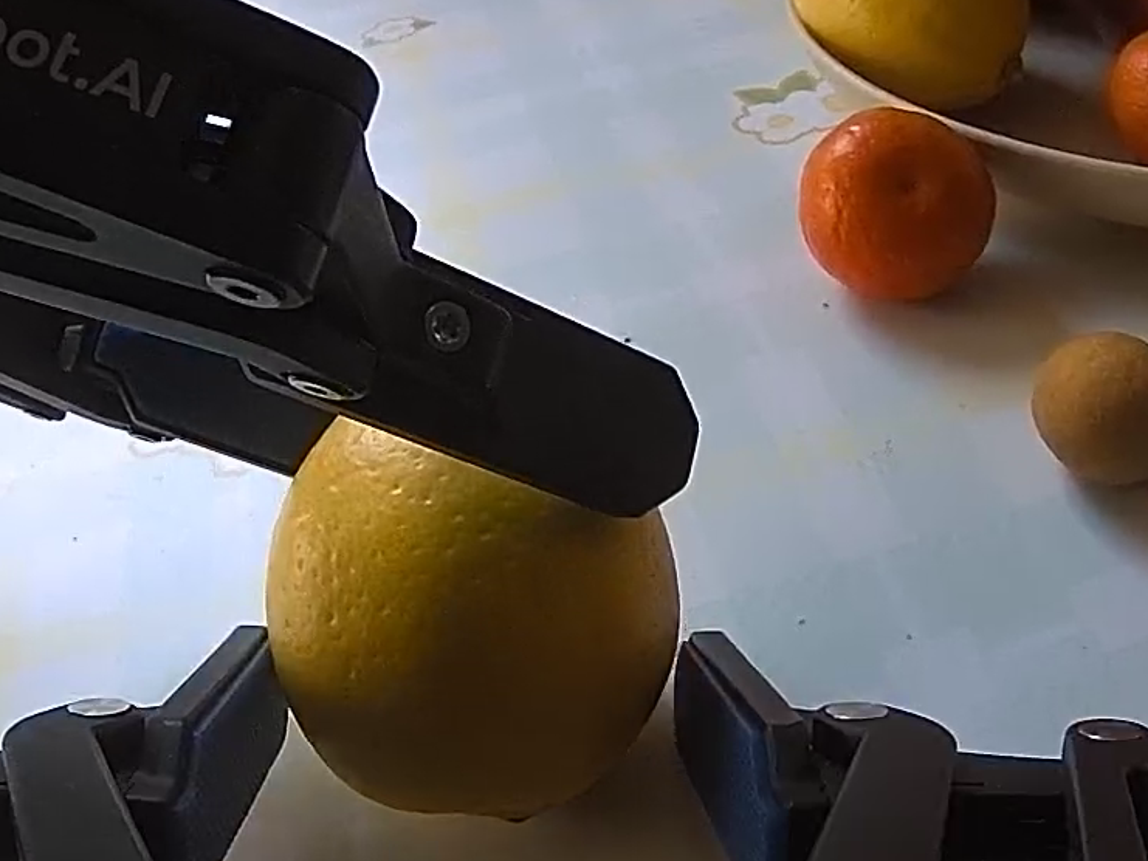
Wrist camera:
Q1. In image pixels, stepping by dx = x of the small brownish fruit seen at x=1110, y=412 minus x of the orange seen at x=894, y=195 moves you which way, right or left? Answer in JSON.
A1. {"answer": "right"}

Q2. Would the small brownish fruit seen at x=1110, y=412 have a bigger row number than the yellow fruit seen at x=473, y=643 in an image array where row 0 is the top? Answer in JSON.
A2. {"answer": "no"}

Q3. After swapping the orange seen at x=894, y=195 with the small brownish fruit seen at x=1110, y=412, is the orange seen at x=894, y=195 on the left or right side of the small brownish fruit seen at x=1110, y=412, as seen by the camera? Answer in JSON.
A3. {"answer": "right"}

Q4. If a background remover erased everything farther away than the nearer of the yellow fruit seen at x=473, y=643 and the orange seen at x=894, y=195, would the yellow fruit seen at x=473, y=643 survive? Answer in JSON.
A4. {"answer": "yes"}

Q5. A shout from the camera bounces off each object. Which of the small brownish fruit seen at x=1110, y=412 or the yellow fruit seen at x=473, y=643 sends its echo back slower? Answer in JSON.
A5. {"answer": "the small brownish fruit"}

